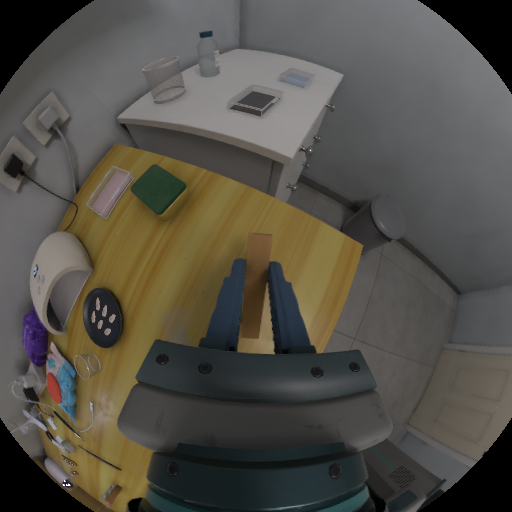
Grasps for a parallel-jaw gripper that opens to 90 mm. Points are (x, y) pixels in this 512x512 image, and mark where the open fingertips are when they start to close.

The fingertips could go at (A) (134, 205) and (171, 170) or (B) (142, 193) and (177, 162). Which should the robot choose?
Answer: A

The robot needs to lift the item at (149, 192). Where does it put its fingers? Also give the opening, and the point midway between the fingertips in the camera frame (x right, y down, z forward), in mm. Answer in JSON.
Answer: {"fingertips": [[144, 212], [178, 176]], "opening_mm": 87, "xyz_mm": [-162, -106, 271]}

